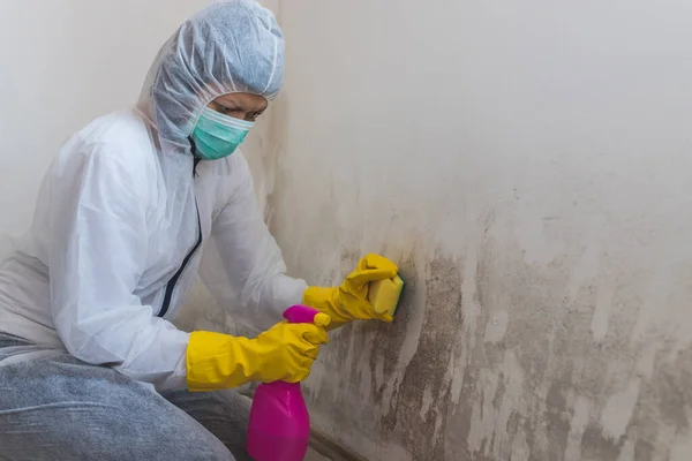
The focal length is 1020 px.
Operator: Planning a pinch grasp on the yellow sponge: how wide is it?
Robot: ~7 cm.
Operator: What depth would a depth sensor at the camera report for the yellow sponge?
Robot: ~189 cm.
